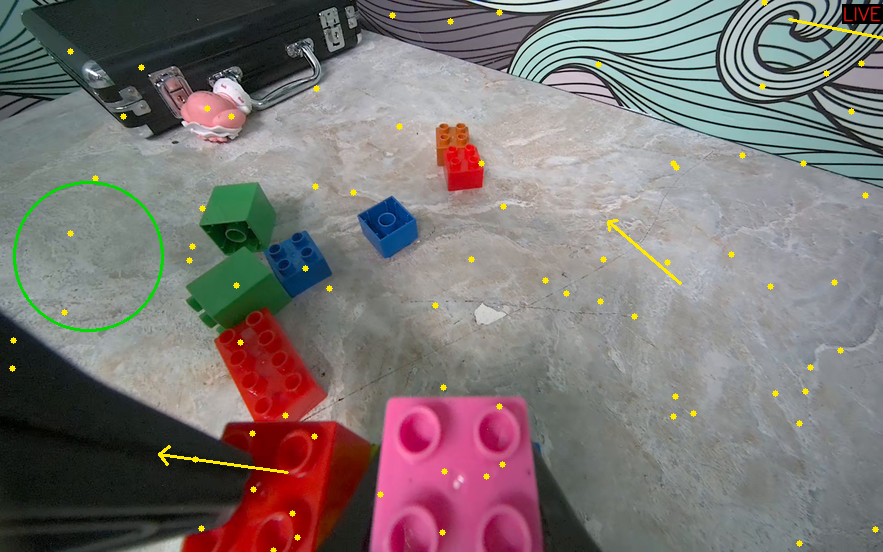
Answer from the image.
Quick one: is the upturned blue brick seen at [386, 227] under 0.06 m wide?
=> Yes
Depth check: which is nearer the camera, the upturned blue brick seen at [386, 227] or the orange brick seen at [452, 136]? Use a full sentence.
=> Of the two, the upturned blue brick seen at [386, 227] and the orange brick seen at [452, 136], the one nearest the camera is the upturned blue brick.
